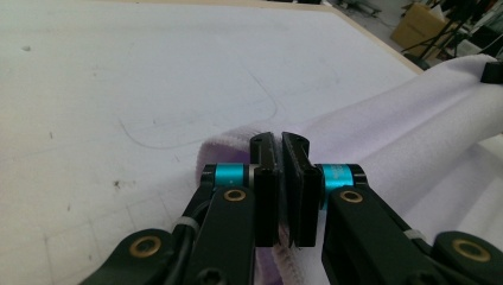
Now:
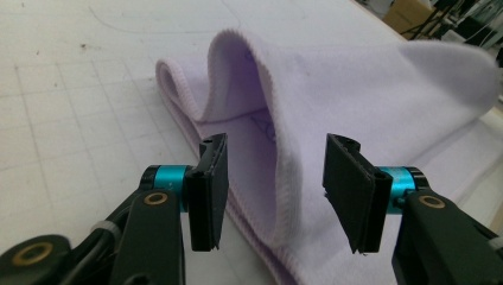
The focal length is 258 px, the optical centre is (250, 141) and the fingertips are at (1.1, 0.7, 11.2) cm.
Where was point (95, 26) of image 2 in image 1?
[127, 149]
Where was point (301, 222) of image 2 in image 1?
out of view
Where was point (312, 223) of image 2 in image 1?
out of view
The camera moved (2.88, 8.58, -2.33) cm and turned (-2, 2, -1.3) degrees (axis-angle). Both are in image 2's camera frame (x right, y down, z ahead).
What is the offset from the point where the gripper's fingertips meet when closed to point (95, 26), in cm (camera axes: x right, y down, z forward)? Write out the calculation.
Match in image 1: (127, 149)
Lens distortion: small
With the camera's turn undone = (127, 149) rotated by (2, -2, 1.3) degrees = (116, 137)
Parallax in y = 137 − 26 = 111 px
Pixels from centre = 137 − 141 = -4 px
Depth = (focal length × move down − pixels from centre × move ahead) ÷ parallax = (258 × 8.58 − (-4) × (-2.33)) ÷ 111 = (2213.64 − 9.32) ÷ 111 = 2204.32 ÷ 111 = 19.9 cm
Right of the camera ≈ -12.2 cm
Down from the camera ≈ -8.9 cm
Offset = (right, down, depth) − fingertips = (-12.2, -8.9, 19.9) − (1.1, 0.7, 11.2) = (-13.3, -9.6, 8.7) cm
Between the fingers? no
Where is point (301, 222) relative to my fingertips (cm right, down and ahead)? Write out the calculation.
Match in image 1: out of view, so can't triangulate
Depth by eye ≈ 11.4 cm
Right of the camera = (x − centre x) × depth ÷ focal length = (301 − 250) × 11.4 ÷ 258 = 2.3 cm
Down from the camera = (y − centre y) × depth ÷ focal length = (222 − 141) × 11.4 ÷ 258 = 3.6 cm
Offset = (right, down, depth) − fingertips = (2.3, 3.6, 11.4) − (1.1, 0.7, 11.2) = (1.2, 2.9, 0.2) cm
Between the fingers? no
